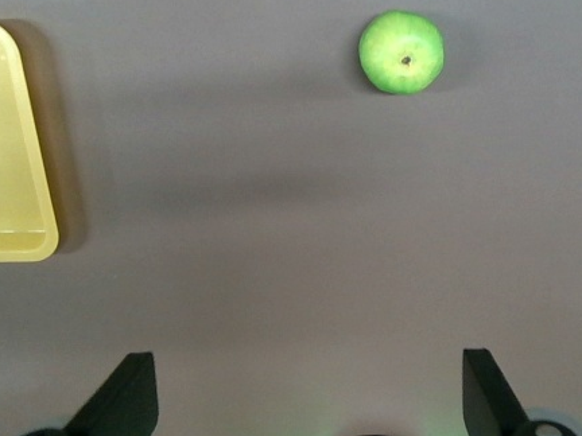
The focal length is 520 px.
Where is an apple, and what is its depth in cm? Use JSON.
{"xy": [399, 43], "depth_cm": 45.2}
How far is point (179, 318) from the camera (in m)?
0.630
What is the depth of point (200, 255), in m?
0.602
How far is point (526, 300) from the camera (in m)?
0.602
